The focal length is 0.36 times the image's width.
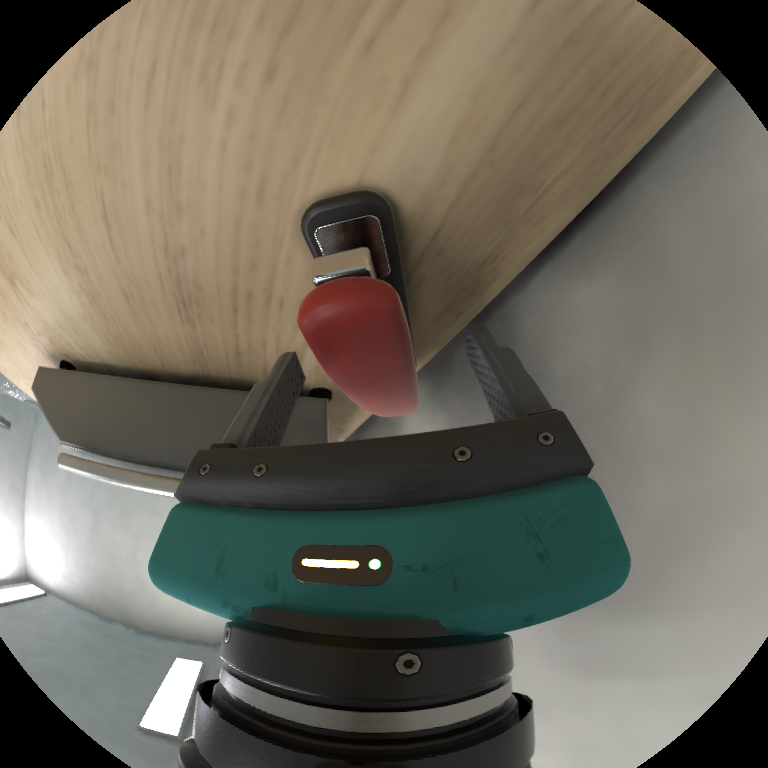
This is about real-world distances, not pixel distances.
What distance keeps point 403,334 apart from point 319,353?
0.092ft

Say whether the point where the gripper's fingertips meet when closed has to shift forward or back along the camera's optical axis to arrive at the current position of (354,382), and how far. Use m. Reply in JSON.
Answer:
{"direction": "back", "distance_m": 0.044}

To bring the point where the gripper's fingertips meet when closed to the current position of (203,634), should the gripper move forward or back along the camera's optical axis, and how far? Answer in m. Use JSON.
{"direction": "forward", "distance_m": 1.499}

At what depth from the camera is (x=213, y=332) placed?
157 mm

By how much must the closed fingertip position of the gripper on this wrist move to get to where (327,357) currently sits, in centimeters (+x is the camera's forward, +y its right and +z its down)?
(-6.1, -1.7, 0.9)

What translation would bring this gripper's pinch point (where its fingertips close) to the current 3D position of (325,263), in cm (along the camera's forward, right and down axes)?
(-7.3, -1.6, -2.0)

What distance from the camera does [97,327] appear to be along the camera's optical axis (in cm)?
12.4

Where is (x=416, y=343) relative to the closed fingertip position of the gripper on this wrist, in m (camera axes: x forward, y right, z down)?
(0.039, 0.024, -0.011)

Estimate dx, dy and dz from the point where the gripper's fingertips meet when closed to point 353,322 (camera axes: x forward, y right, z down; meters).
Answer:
(-0.076, -0.007, 0.000)

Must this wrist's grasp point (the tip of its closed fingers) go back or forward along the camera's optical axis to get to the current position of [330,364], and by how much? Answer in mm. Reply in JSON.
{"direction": "back", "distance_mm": 57}

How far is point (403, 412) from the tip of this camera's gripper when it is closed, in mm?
45

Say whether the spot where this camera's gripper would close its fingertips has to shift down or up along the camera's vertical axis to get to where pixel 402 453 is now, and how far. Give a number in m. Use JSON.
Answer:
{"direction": "down", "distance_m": 0.034}

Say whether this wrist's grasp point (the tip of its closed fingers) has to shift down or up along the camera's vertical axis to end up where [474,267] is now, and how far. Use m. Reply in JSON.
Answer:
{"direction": "up", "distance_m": 0.043}

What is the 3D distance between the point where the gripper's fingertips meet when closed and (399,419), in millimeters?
142

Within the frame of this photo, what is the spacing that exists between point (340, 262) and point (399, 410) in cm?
10.2

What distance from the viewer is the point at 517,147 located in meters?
0.07

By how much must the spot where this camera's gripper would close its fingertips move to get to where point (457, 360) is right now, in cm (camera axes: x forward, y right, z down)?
(5.1, 5.7, 0.0)

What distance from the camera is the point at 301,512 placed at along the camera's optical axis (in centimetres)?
5.4

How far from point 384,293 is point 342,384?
0.05 metres

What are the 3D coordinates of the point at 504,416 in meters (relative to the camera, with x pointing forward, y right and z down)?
(0.093, 0.043, 0.012)
